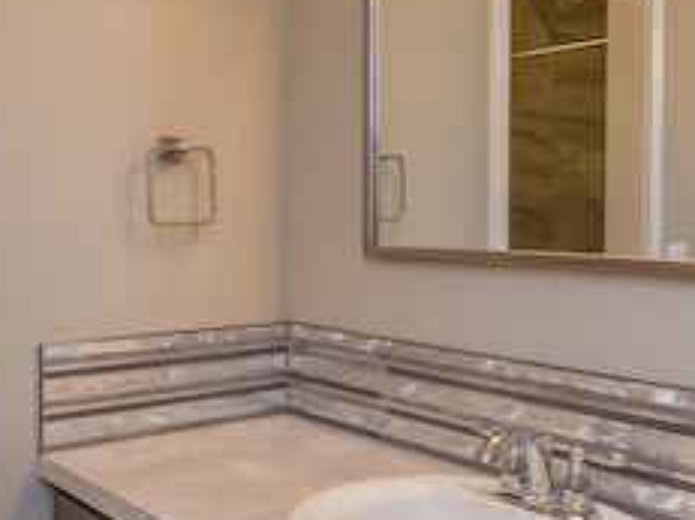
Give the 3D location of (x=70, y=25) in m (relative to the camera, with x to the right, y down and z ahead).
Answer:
(-0.51, -0.43, 1.61)

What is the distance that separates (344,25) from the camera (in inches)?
73.2

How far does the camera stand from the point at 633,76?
1.47 metres

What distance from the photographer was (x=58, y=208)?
5.32 ft

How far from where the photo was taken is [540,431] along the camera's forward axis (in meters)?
1.55

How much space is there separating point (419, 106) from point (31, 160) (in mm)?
729

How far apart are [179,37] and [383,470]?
91cm

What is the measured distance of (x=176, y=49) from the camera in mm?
1778

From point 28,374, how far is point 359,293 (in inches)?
26.1

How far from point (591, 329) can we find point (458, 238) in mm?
294

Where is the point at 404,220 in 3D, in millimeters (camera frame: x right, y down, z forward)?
(98, -77, 1777)

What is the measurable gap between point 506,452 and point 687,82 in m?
0.60

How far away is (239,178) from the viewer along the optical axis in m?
1.92

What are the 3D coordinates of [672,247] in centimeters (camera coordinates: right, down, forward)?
(45, -2, 141)

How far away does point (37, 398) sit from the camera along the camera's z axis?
5.29 feet

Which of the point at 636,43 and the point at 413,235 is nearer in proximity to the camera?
the point at 636,43

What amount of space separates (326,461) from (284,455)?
79 mm

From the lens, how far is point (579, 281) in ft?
4.97

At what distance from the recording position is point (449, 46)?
172cm

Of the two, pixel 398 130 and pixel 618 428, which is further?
pixel 398 130

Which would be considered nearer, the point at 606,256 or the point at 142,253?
the point at 606,256
